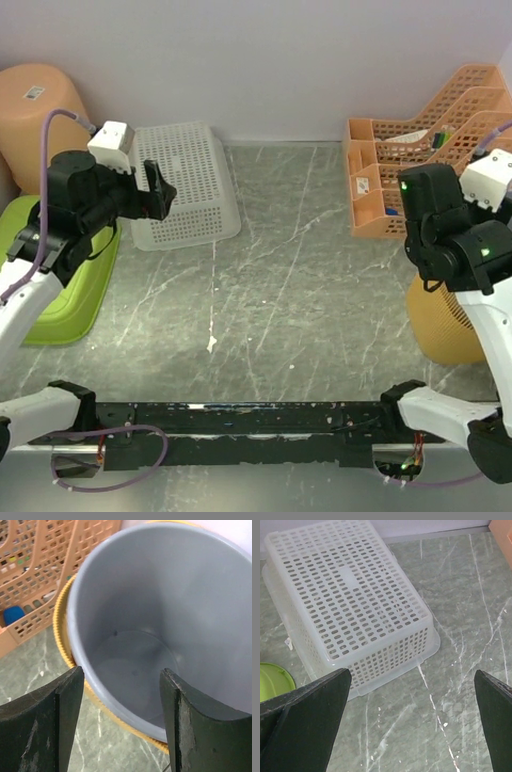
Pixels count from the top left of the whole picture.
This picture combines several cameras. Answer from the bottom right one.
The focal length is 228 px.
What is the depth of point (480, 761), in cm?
42.1
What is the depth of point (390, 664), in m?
0.420
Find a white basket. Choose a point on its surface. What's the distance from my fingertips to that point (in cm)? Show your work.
Where the fingertips would meet: pixel (411, 674), depth ≈ 14.9 cm
White basket: pixel (351, 598), depth ≈ 37.9 cm
Forward = object depth − fingertip depth = 37.9 − 14.9 = 23.0 cm
Right of the fingertips ≈ -10.9 cm
Down from the fingertips ≈ -9.8 cm
Total distance = √(forward² + right² + down²) = √(23.0² + (-10.9)² + (-9.8)²) = 27.3 cm
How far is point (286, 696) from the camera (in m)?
0.098
